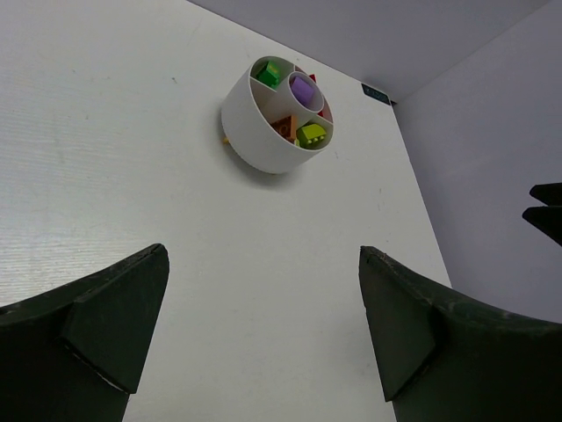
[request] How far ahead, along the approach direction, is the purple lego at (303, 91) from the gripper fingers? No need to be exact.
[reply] Approximately 0.34 meters.
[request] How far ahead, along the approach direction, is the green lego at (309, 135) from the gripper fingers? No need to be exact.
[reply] Approximately 0.31 meters.
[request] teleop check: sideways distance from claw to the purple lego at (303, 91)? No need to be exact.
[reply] It's 0.04 meters right.
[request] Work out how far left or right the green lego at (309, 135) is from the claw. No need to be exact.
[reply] Around 0.05 meters right.
